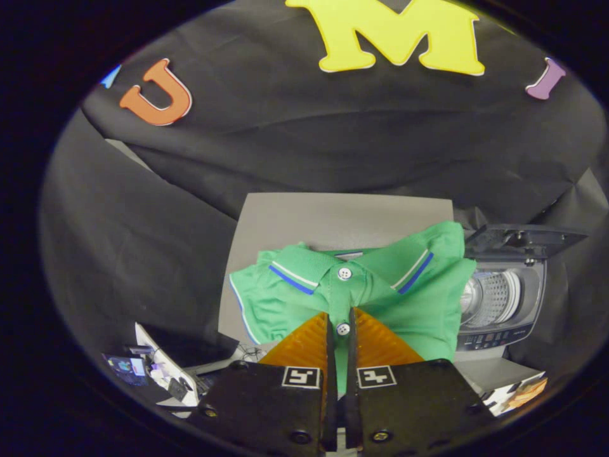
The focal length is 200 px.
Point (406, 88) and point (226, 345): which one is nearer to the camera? Point (406, 88).
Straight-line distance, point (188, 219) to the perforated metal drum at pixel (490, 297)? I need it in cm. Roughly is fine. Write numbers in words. One hundred twenty-nine centimetres.
